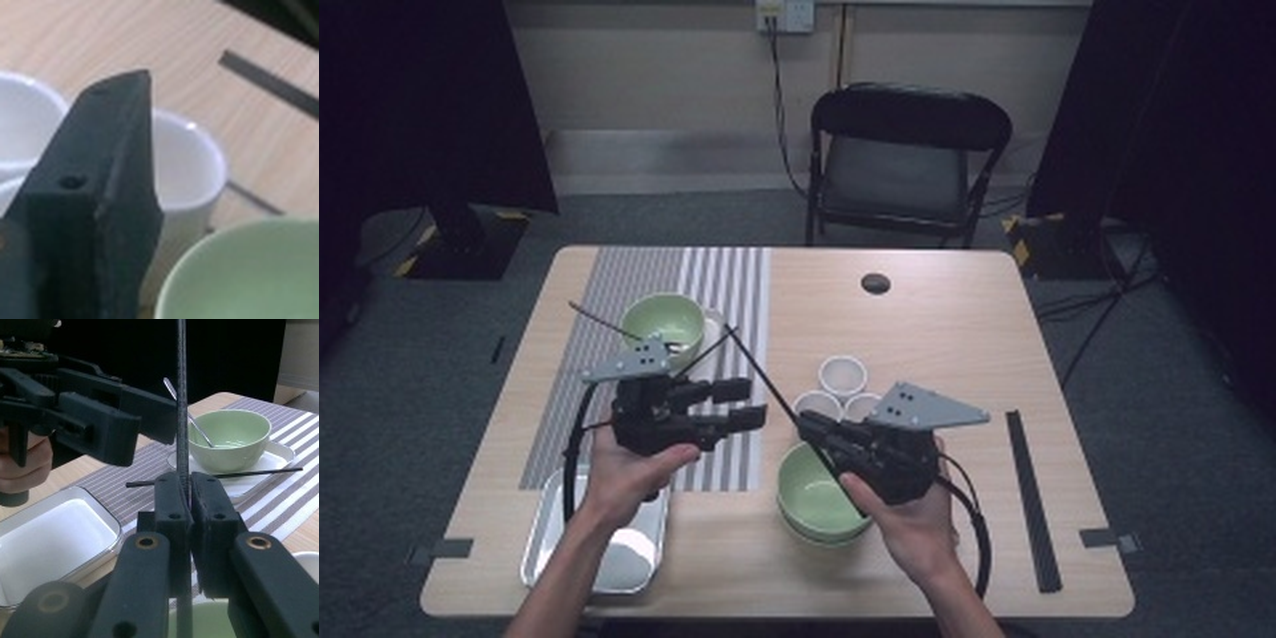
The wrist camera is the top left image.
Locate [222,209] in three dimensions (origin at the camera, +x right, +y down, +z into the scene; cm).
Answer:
(3.6, 2.7, 38.5)

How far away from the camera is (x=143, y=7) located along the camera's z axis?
53.4 cm

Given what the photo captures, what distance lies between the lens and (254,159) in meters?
0.425

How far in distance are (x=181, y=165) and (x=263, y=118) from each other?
0.160m

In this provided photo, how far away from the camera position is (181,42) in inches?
20.06

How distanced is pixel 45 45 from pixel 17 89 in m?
0.157

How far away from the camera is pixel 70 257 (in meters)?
0.077

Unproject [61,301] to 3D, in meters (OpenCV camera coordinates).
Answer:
(-0.010, 0.015, 0.079)

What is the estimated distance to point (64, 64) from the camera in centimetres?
45.1

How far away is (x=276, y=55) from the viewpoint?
1.754 feet

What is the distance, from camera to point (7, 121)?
1.035 feet

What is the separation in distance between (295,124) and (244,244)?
21.9cm

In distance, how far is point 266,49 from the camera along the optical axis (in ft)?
1.759

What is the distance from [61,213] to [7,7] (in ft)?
1.432

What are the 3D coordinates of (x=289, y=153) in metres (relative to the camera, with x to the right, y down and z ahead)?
(0.084, -0.004, 0.440)

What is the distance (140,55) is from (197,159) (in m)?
0.189

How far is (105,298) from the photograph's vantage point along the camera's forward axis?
7.9cm
